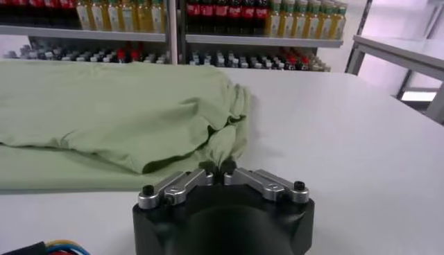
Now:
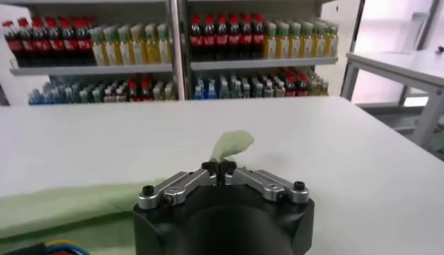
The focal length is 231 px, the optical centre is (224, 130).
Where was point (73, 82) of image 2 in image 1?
[56, 47]
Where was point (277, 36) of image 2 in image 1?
[282, 12]
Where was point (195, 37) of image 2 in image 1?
[193, 5]
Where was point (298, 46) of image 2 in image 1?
[303, 25]
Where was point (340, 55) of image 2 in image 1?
[346, 38]
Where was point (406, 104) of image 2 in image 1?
[404, 98]
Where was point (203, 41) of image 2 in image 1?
[201, 10]
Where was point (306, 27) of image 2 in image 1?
[313, 4]
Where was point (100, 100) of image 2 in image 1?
hidden
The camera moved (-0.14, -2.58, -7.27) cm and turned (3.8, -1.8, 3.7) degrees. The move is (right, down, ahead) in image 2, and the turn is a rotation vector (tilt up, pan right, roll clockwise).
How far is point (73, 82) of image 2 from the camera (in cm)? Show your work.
Same point in image 1: (56, 47)
Lens distortion: small
Without the rotation = (56, 47) rotated by (-3.8, 1.8, -3.7) degrees = (66, 76)
Shift in x = 66 − 73 = -7 px, too small to triangulate
Estimated depth ≈ 152.1 cm
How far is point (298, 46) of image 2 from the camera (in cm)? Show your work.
Same point in image 1: (303, 25)
Lens distortion: small
Without the rotation = (303, 25) rotated by (-3.8, 1.8, -3.7) degrees = (302, 37)
Shift in y = 37 − 46 = -9 px, too small to triangulate
Estimated depth ≈ 133.3 cm
